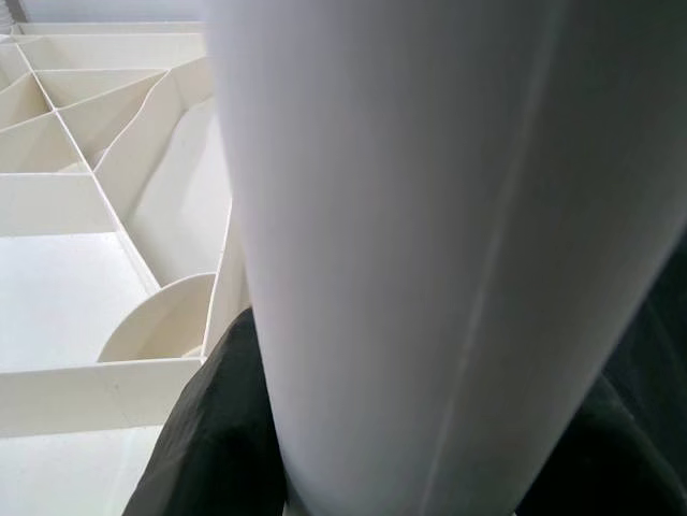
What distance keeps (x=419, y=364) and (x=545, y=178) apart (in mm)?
25

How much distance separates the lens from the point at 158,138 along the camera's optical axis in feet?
1.006

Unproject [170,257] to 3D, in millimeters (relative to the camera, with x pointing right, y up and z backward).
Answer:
(-82, -4, -208)

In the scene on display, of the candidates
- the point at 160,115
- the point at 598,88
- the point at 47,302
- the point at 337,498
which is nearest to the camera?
the point at 598,88

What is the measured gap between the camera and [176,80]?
35.4 cm

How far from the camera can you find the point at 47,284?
0.655 feet

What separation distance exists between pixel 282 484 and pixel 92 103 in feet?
1.114

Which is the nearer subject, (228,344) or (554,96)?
(554,96)

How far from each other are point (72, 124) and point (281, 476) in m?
0.323

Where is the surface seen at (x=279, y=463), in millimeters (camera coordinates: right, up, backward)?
(-9, -30, -60)

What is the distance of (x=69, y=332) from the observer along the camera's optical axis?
17.6cm

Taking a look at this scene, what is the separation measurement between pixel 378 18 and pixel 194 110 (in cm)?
34.7

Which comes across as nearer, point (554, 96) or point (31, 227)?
point (554, 96)

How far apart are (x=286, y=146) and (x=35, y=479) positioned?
15.0cm

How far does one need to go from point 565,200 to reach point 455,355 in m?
0.021

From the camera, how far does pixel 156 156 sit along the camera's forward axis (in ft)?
0.954

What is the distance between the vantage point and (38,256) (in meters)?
0.216

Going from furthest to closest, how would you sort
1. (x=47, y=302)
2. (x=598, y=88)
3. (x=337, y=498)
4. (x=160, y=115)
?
(x=160, y=115) > (x=47, y=302) > (x=337, y=498) > (x=598, y=88)

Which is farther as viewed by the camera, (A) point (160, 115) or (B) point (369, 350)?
(A) point (160, 115)

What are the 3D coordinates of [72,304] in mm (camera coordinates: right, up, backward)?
(-118, -24, -190)

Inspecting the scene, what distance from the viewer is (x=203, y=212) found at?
23.9 cm

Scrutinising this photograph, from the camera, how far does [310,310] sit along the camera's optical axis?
2.11 inches

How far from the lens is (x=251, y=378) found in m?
0.061
